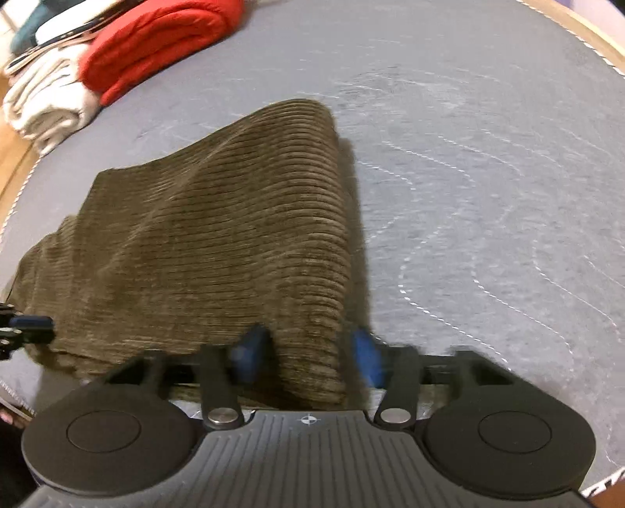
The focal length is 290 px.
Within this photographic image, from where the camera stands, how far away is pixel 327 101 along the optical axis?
12.78 inches

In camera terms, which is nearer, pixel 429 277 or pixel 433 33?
pixel 429 277

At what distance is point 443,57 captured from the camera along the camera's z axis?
0.31 m

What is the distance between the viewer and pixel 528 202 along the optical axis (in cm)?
19.2

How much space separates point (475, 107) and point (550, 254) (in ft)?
0.61

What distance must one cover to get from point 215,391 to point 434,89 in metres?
0.37

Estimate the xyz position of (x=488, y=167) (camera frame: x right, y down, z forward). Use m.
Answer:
(0.163, -0.086, 0.218)

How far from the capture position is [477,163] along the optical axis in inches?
8.81

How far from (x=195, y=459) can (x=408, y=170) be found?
0.849 ft

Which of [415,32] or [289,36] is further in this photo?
[289,36]

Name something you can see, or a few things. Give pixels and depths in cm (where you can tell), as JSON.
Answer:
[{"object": "olive corduroy pants", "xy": [219, 242]}, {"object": "grey quilted desk", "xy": [488, 164], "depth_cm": 21.9}]

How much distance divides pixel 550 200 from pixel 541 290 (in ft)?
0.29

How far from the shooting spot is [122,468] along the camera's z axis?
3.7cm

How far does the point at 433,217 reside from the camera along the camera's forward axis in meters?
0.22

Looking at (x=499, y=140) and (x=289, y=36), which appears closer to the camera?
(x=499, y=140)

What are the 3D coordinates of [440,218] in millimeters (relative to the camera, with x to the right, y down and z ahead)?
(105, -35, 215)

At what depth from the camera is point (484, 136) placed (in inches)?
9.17

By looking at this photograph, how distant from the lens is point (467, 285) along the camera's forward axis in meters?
0.19
